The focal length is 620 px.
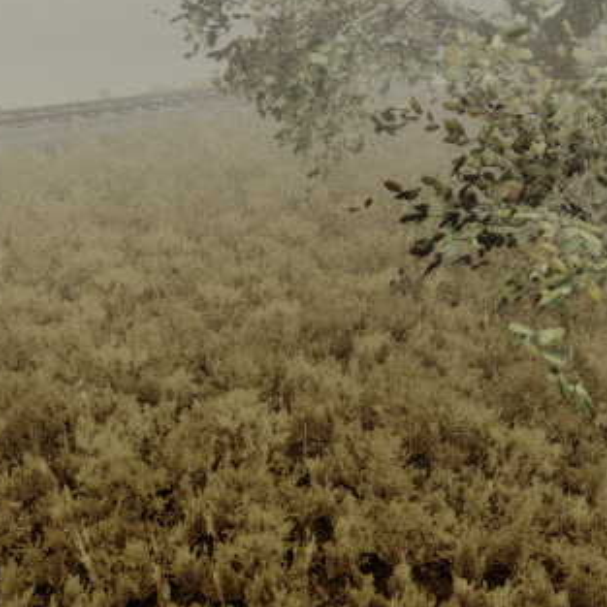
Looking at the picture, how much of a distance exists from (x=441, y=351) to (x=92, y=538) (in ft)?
14.6

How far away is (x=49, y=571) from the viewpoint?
4.10 m

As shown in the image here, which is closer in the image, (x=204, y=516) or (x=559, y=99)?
(x=204, y=516)

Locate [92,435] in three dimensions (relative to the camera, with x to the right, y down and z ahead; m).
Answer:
(-1.92, 1.20, 5.41)

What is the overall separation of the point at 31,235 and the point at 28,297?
2.45 m

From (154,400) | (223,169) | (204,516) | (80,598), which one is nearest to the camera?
(80,598)

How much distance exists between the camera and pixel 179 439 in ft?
16.5

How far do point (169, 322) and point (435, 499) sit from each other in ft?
11.9

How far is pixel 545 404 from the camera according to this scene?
6.20m

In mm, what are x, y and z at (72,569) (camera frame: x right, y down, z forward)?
(-1628, 1869, 4148)

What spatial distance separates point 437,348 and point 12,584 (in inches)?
215

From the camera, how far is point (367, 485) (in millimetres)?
5141

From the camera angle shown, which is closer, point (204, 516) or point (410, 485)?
point (204, 516)

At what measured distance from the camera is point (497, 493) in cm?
547

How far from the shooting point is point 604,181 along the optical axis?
6.64 meters

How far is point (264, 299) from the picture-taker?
794 cm

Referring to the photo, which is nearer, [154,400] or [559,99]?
[559,99]

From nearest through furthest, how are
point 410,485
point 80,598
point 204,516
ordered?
point 80,598 → point 204,516 → point 410,485

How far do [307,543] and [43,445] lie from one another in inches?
98.9

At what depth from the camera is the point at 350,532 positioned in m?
4.64

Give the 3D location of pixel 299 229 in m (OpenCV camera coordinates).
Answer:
(-0.11, -1.20, 10.39)
